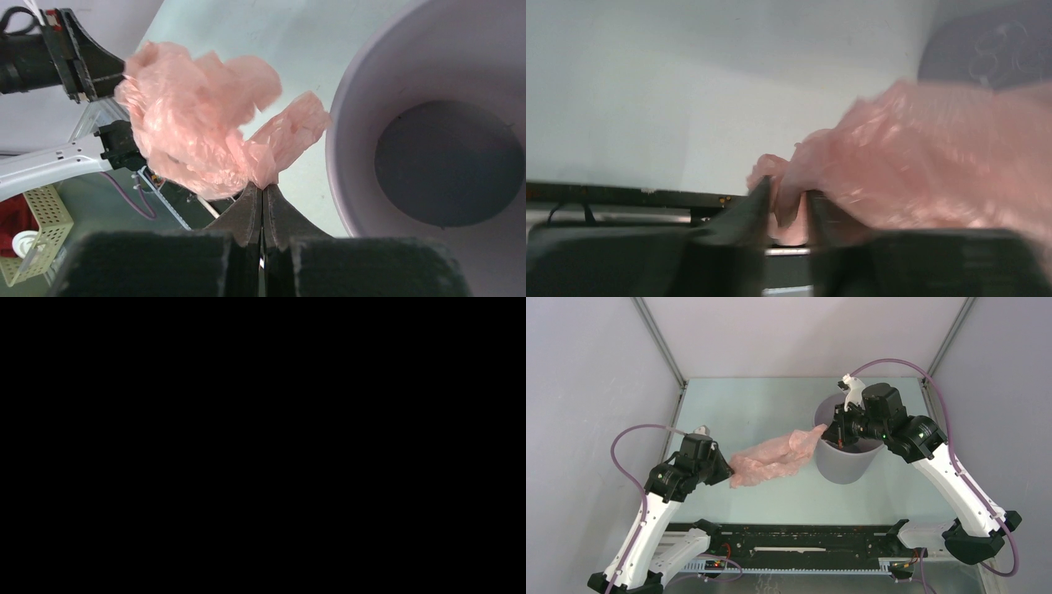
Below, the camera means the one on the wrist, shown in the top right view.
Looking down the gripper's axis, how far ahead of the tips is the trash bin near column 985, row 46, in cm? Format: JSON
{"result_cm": 22.1}
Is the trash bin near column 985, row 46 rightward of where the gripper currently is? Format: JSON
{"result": true}
